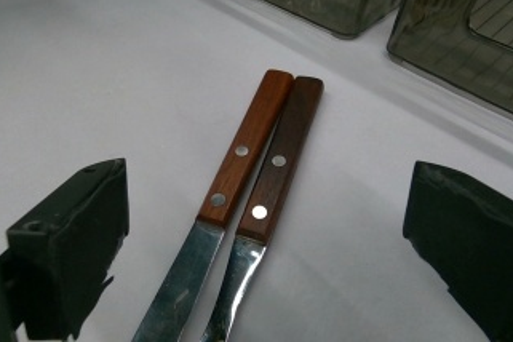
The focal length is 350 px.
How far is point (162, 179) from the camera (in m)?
0.16
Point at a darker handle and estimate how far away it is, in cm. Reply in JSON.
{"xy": [262, 206], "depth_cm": 13.7}
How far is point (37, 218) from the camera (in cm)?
6.2
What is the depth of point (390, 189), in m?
0.15
